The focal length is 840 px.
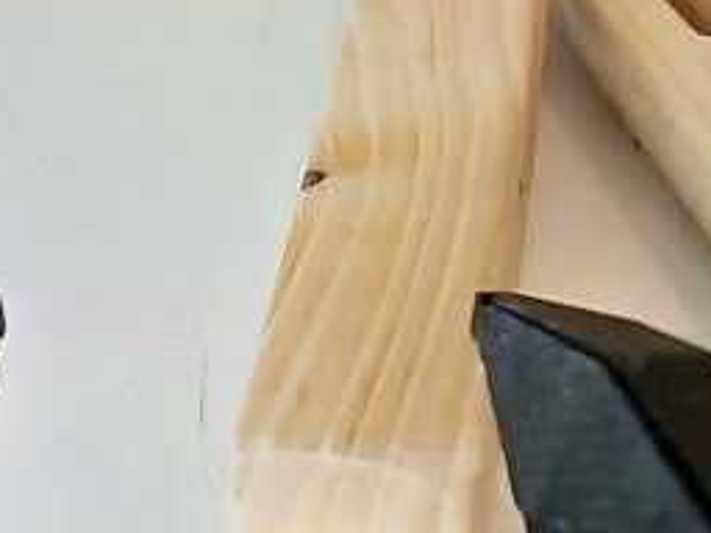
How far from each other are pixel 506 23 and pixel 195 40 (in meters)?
0.078

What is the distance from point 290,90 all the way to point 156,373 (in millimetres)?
76

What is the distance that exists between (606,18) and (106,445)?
12.1 cm

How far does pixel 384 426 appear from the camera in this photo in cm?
12.5

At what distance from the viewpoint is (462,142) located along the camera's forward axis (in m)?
0.151

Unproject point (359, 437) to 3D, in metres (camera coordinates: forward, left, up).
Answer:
(0.125, 0.000, -0.025)

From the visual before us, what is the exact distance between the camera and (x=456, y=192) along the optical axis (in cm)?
14.5

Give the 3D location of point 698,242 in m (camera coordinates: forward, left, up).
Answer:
(0.163, -0.061, 0.004)

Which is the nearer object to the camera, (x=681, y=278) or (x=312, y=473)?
(x=312, y=473)

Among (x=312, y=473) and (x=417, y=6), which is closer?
(x=312, y=473)

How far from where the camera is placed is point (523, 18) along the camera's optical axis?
0.163m

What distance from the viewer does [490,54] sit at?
0.160 m

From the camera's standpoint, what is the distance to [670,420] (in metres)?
0.069

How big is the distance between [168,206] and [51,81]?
2.14 inches

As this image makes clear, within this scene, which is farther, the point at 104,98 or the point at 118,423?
the point at 104,98

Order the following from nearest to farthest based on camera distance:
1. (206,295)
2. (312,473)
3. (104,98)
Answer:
(312,473)
(206,295)
(104,98)

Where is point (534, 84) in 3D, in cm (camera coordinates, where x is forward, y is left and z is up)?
(15.8, -3.2, 3.3)

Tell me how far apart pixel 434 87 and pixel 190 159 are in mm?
55

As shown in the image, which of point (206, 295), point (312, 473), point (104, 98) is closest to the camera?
point (312, 473)

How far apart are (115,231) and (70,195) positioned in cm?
1.6

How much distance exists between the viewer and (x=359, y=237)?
0.143m

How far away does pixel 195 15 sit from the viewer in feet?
0.680

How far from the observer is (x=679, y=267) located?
0.526 ft
